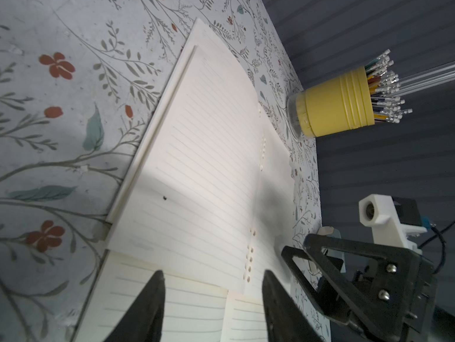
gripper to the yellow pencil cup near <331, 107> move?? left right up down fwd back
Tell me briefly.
24.7 cm right, 0.7 cm up and 35.8 cm forward from the fingertips.
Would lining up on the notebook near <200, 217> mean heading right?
No
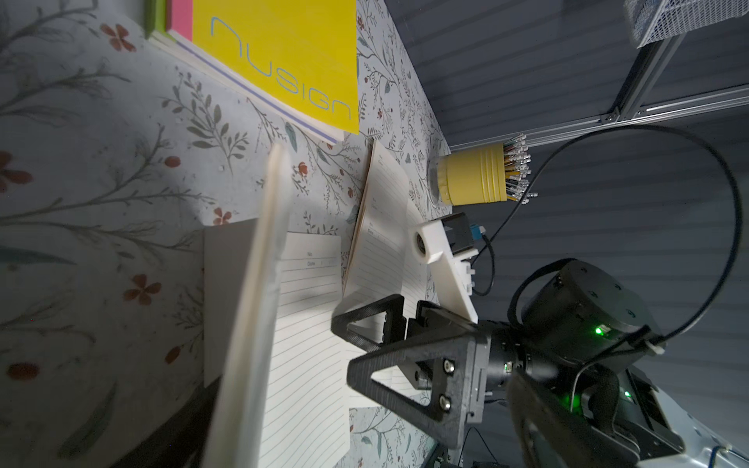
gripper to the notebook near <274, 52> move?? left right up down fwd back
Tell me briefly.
6.9 cm left, 11.1 cm up and 15.3 cm forward from the fingertips.
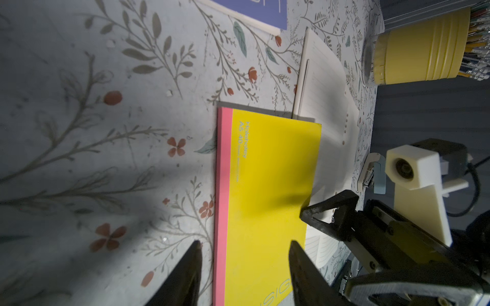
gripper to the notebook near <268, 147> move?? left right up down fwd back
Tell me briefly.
2.1 cm right, 2.0 cm up and 8.2 cm forward from the fingertips.
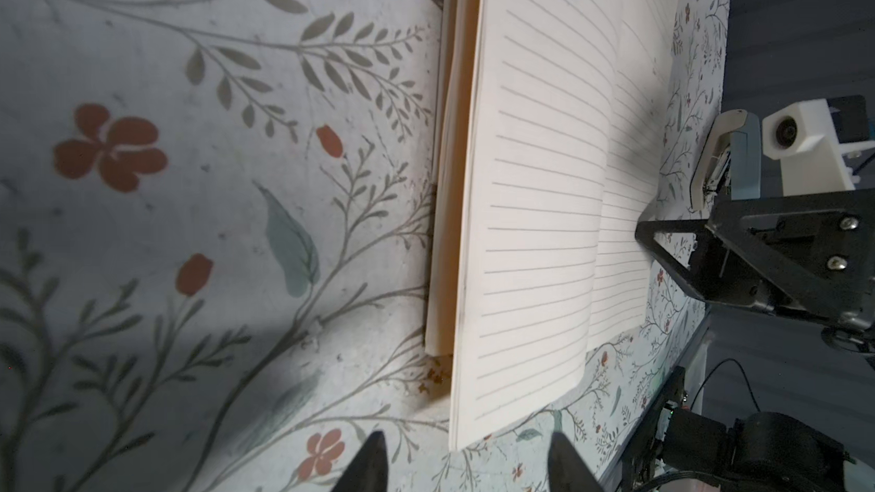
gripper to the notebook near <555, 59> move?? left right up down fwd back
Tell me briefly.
3.7 cm right, 8.9 cm up and 10.0 cm forward from the fingertips.
